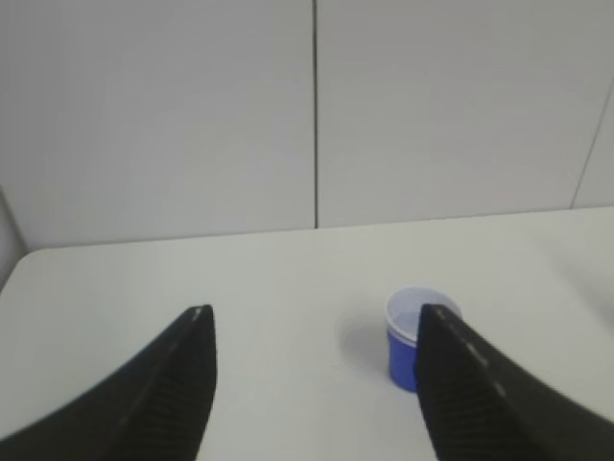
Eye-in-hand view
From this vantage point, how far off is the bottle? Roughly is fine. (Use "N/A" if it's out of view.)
N/A
